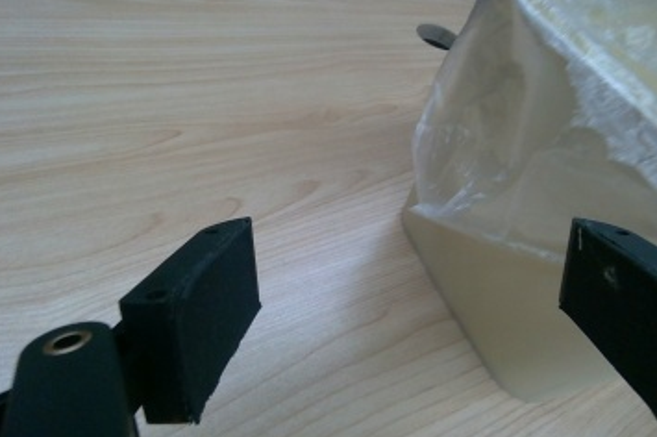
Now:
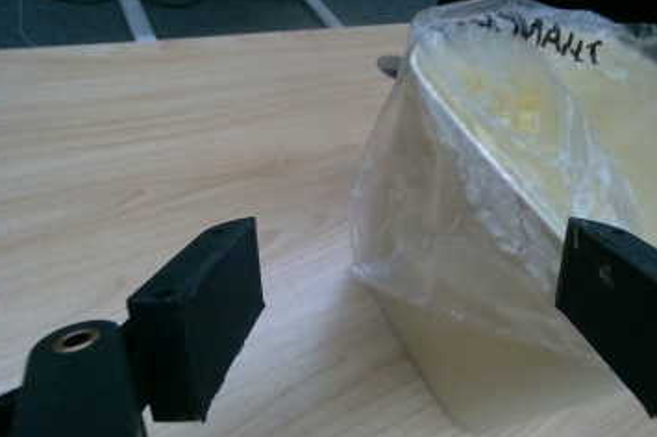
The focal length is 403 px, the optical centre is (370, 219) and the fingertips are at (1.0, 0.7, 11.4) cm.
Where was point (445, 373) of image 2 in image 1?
[493, 336]
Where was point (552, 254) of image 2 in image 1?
out of view
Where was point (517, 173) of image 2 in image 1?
[632, 82]
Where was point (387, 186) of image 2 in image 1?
[456, 120]
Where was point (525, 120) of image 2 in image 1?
[632, 37]
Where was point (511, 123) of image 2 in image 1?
[615, 39]
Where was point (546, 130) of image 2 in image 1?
out of view
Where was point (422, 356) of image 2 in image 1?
[469, 317]
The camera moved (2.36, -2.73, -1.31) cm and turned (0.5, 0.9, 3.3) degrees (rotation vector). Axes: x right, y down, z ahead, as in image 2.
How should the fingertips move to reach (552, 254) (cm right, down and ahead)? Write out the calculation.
In image 1: out of view, so can't triangulate
Depth by eye ~ 11.9 cm
Right of the camera = (x - centre x) * depth / focal length = (552 - 370) * 11.9 / 403 = 5.4 cm
Down from the camera = (y - centre y) * depth / focal length = (254 - 219) * 11.9 / 403 = 1.0 cm
Offset = (right, down, depth) - fingertips = (5.4, 1.0, 11.9) - (1.0, 0.7, 11.4) = (4.4, 0.3, 0.5) cm
Is that point where the fingertips would close? maybe
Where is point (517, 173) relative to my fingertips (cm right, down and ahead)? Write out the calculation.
In image 1: (632, 82)
Lens distortion: small
Corrected for the turn = (632, 82) rotated by (-0.5, -0.9, -3.3) degrees = (614, 73)
Shift in y = 73 - 173 = -100 px
Pixels from centre = 73 - 219 = -146 px
Depth = (focal length * move down - pixels from centre * move ahead) / shift = (403 * (-2.73) - (-146) * (-1.31)) / (-100) = (-1100.19 - 191.26) / (-100) = -1291.45 / (-100) = 12.9 cm
Right of the camera = (x - centre x) * depth / focal length = (517 - 370) * 12.9 / 403 = 4.7 cm
Down from the camera = (y - centre y) * depth / focal length = (173 - 219) * 12.9 / 403 = -1.5 cm
Offset = (right, down, depth) - fingertips = (4.7, -1.5, 12.9) - (1.0, 0.7, 11.4) = (3.7, -2.2, 1.5) cm
Is that point where the fingertips would close? no
